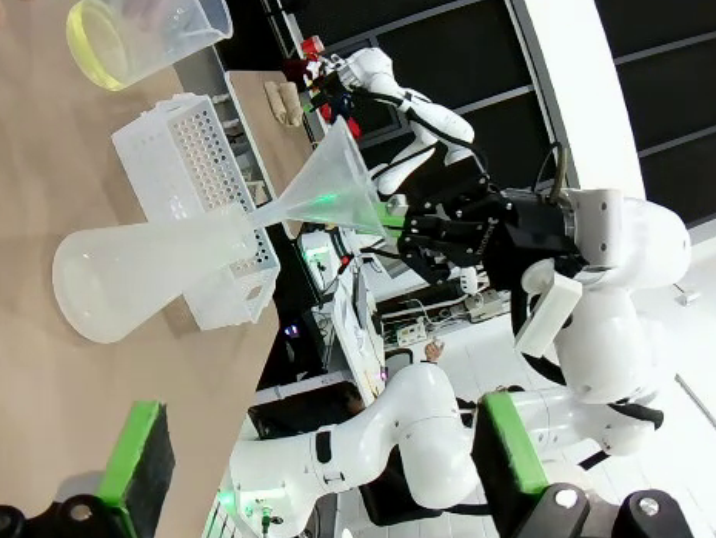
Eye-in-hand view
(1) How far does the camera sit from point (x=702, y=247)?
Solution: Approx. 4.35 metres.
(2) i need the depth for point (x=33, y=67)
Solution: Approx. 0.46 metres.
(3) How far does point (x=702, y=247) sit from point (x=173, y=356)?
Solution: Approx. 5.02 metres.
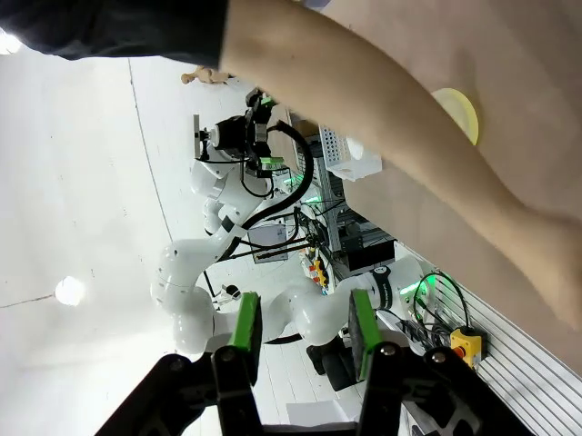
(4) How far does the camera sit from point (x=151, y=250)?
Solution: Approx. 4.19 metres.
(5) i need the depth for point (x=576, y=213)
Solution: Approx. 0.25 metres.
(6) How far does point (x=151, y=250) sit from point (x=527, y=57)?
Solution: Approx. 4.54 metres.
